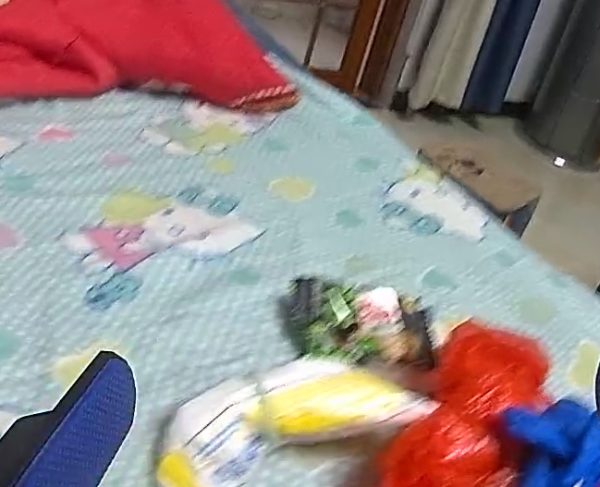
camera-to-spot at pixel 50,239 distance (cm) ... 30.9
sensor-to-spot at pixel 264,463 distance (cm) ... 23.0
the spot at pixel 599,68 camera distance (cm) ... 203.6
